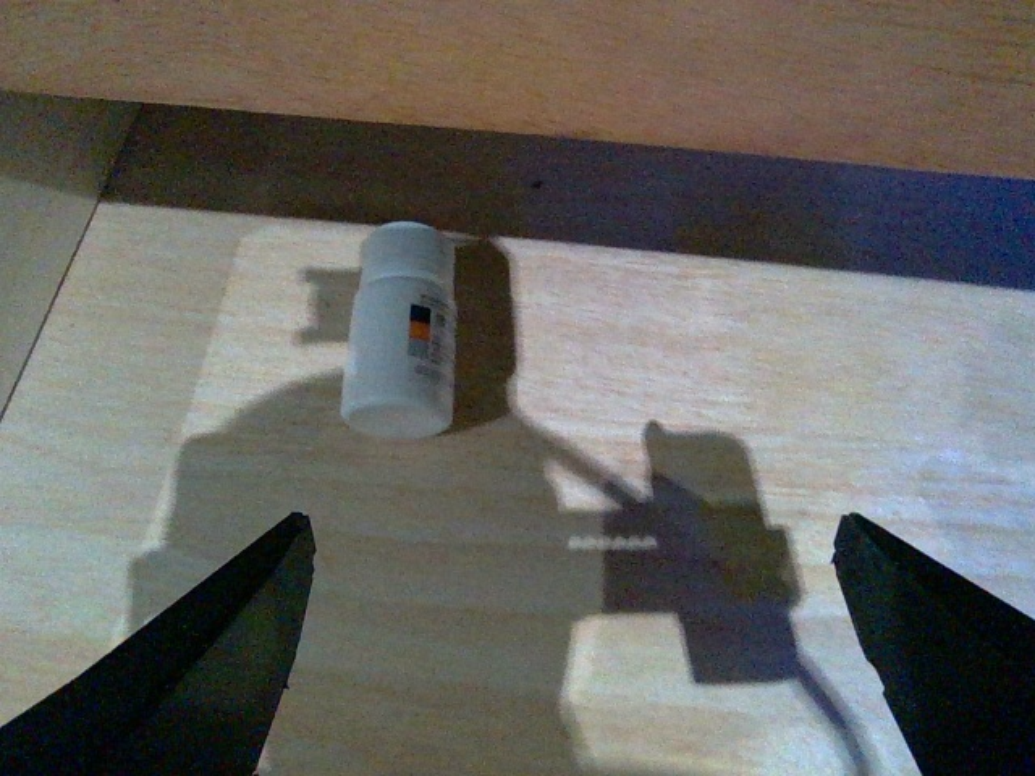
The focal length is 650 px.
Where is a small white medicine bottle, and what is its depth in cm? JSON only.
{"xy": [397, 392], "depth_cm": 15.7}
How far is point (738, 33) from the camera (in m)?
0.097
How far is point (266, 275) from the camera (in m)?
0.204
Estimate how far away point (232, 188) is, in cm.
21.9
